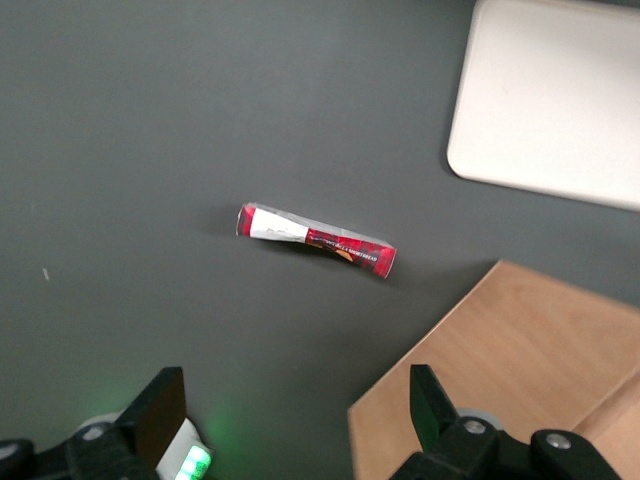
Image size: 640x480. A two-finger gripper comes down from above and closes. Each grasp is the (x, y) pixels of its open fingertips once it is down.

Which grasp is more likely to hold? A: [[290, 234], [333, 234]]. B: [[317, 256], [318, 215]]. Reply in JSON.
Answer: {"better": "B", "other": "too_narrow"}

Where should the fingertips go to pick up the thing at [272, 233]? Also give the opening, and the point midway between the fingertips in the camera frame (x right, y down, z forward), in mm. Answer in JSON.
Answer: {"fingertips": [[312, 250], [321, 221]], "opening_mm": 42, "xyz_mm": [-8, -13, 528]}

